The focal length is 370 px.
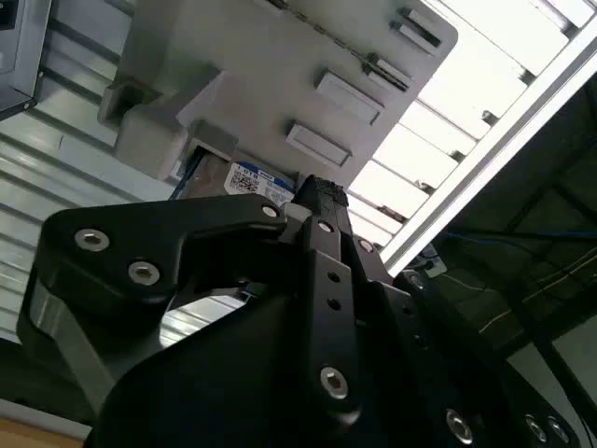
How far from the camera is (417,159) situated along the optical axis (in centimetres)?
33.7

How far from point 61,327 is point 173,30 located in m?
0.269

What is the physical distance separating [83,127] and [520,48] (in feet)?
1.211

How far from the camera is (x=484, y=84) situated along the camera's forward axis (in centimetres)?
30.0

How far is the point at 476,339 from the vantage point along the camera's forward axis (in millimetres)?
104

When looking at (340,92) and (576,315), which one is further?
(576,315)

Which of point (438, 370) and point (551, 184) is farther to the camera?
point (551, 184)

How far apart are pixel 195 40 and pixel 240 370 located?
0.278 metres

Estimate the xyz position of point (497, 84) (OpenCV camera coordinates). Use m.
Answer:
(0.164, -0.113, 0.300)

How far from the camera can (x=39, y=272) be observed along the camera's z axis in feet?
0.227

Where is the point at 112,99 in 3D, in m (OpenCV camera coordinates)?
(-0.136, -0.091, 0.271)

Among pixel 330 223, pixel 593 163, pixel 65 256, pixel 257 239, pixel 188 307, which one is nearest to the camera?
pixel 65 256

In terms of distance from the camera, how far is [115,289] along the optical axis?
2.53 inches

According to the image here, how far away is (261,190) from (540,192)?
126.2 centimetres

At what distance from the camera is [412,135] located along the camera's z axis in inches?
12.81

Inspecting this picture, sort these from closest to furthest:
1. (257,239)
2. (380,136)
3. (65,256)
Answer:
(65,256) < (257,239) < (380,136)

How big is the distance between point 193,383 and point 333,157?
10.90 inches

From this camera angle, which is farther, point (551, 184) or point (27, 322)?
point (551, 184)

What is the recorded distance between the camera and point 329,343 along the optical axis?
71mm

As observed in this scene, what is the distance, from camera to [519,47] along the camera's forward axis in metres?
0.284

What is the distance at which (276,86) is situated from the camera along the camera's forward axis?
0.296 metres

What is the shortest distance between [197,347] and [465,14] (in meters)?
0.309

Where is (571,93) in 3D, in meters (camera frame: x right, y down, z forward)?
(0.226, -0.106, 0.300)
